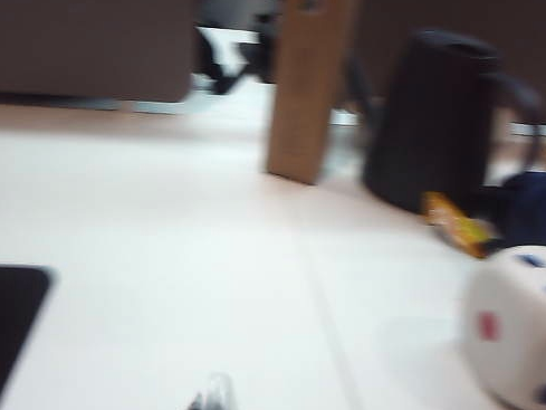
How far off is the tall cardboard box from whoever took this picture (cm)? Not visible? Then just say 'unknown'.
around 53.6 cm

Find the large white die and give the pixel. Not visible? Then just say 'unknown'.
(537, 331)

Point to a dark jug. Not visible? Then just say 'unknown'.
(437, 117)

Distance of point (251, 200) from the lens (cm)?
around 54.6 cm

